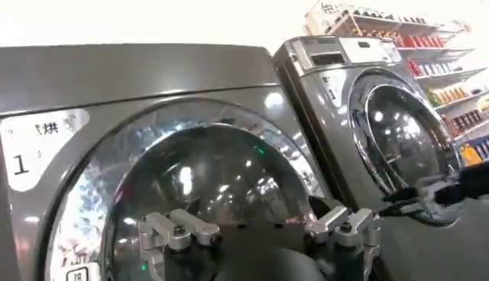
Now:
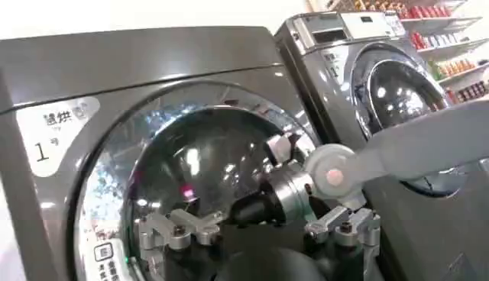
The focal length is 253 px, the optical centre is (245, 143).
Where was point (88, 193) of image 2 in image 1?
[67, 211]
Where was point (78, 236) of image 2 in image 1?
[51, 258]
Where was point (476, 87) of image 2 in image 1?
[471, 115]
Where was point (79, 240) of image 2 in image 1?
[51, 262]
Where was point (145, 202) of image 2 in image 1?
[131, 221]
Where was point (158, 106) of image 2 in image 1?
[152, 121]
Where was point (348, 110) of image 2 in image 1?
[345, 133]
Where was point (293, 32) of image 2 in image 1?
[291, 54]
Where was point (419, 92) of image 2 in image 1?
[416, 117]
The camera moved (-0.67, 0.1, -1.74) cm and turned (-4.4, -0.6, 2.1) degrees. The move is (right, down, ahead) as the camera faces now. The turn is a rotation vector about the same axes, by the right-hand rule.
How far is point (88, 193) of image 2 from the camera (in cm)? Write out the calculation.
Same point in image 1: (67, 211)
Lens distortion: small
Corrected for the turn = (67, 211) rotated by (4.4, 0.6, -2.1) degrees = (76, 196)
Shift in x = 76 - 88 = -12 px
Pixels from centre = 76 - 245 = -169 px
Depth = (focal length * move right - pixels from centre * move ahead) / shift = (253 * (-0.67) - (-169) * (-1.74)) / (-12) = (-169.51 - 294.06) / (-12) = -463.57 / (-12) = 38.6 cm
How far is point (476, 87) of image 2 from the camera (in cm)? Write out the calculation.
Same point in image 1: (471, 115)
Lens distortion: small
Corrected for the turn = (471, 115) rotated by (4.4, 0.6, -2.1) degrees = (477, 86)
Shift in x = 477 - 476 = 1 px, too small to triangulate
Estimated depth: about 258.5 cm
